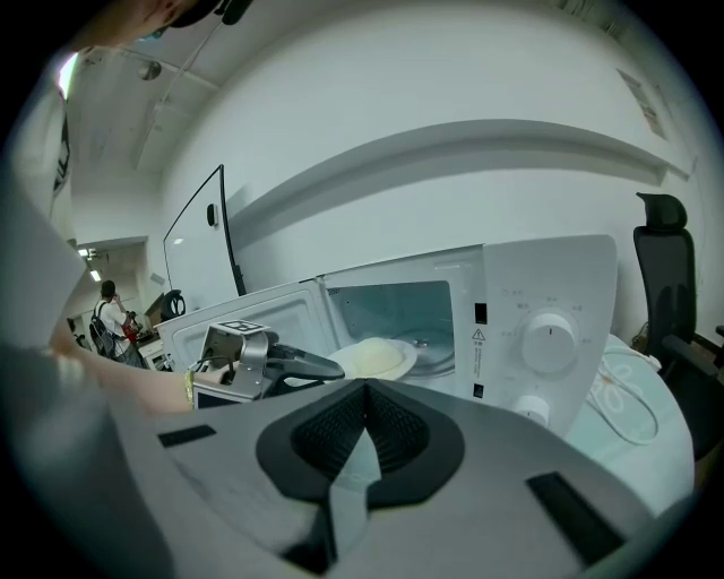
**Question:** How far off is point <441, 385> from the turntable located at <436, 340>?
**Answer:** The turntable located at <436, 340> and point <441, 385> are 14.4cm apart.

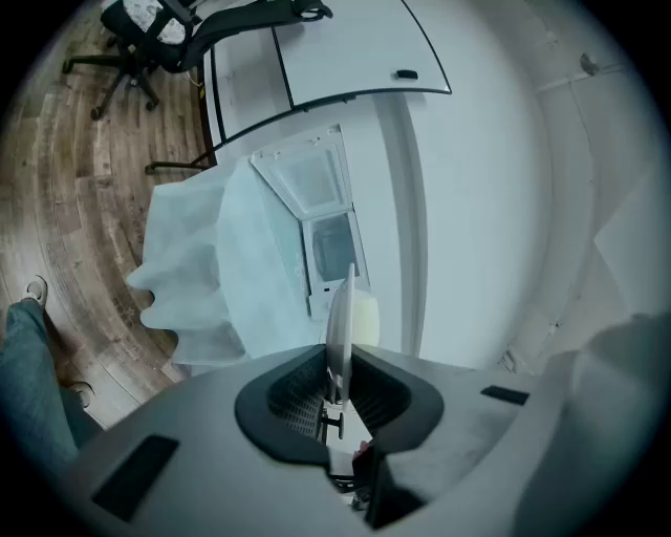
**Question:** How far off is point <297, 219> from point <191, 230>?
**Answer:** Point <191, 230> and point <297, 219> are 47.4cm apart.

